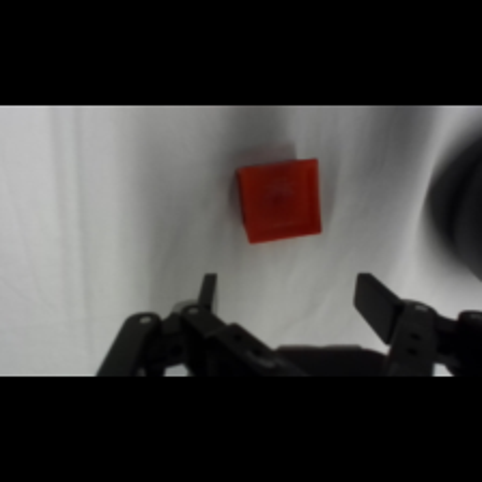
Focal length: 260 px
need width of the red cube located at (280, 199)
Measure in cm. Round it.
6 centimetres.
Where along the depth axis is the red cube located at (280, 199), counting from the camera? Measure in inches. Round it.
7 inches.
